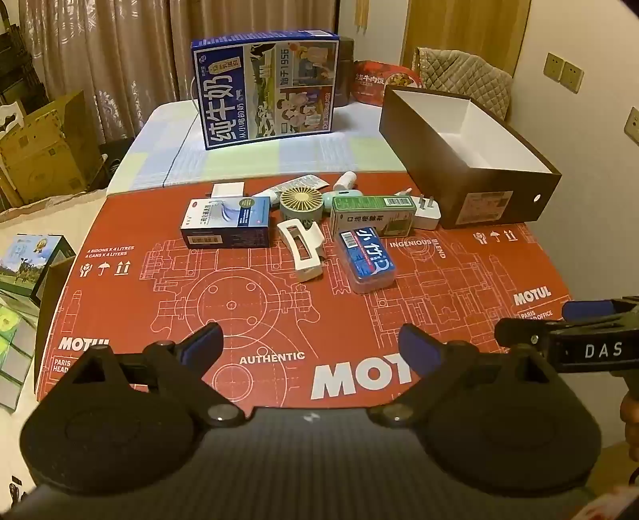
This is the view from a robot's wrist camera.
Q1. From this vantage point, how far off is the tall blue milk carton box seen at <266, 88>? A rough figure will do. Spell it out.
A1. fifty centimetres

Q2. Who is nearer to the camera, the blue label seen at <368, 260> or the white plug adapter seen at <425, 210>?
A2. the blue label

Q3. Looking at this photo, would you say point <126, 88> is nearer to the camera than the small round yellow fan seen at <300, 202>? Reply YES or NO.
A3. NO

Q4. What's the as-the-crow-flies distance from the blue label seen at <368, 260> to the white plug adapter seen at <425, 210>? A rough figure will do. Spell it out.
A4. fifteen centimetres

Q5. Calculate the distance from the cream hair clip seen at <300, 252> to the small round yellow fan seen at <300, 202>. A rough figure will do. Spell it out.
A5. eight centimetres

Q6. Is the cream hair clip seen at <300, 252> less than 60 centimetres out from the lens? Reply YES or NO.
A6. YES

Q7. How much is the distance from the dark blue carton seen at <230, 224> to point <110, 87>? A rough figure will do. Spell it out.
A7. one hundred sixty-seven centimetres

